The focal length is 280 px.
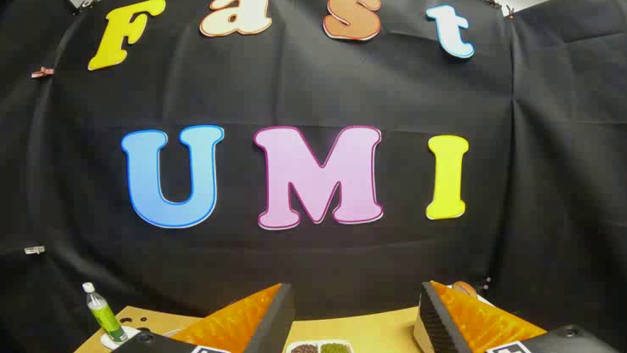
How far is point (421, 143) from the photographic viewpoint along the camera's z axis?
0.826m

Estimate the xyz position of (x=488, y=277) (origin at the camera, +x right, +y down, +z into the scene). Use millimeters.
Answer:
(680, 473, 883)

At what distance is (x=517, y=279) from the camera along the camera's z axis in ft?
2.551

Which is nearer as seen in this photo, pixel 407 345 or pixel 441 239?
pixel 407 345

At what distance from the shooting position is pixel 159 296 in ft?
2.539

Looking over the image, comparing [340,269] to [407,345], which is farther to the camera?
[340,269]

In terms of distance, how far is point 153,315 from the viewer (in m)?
0.700

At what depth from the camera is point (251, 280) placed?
2.609 ft

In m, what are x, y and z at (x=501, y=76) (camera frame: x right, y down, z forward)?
(0.715, -0.462, 0.843)

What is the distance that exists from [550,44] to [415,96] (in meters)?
0.615

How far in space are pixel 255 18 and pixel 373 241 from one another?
2.998ft

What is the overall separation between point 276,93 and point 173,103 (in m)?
0.328

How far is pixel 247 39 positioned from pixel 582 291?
4.705 feet

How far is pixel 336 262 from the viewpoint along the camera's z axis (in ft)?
2.669

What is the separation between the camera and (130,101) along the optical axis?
75.1cm

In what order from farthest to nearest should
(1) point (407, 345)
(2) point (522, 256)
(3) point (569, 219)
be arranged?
(2) point (522, 256)
(3) point (569, 219)
(1) point (407, 345)

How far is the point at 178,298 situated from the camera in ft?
2.554

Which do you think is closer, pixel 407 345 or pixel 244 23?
pixel 407 345

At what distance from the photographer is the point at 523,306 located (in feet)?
2.346

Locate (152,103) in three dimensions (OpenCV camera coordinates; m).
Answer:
(-0.526, -0.261, 0.760)

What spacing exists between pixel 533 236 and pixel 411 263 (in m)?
0.473

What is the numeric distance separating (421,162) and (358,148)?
21.1 centimetres

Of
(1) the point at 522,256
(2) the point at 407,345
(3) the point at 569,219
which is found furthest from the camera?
(1) the point at 522,256
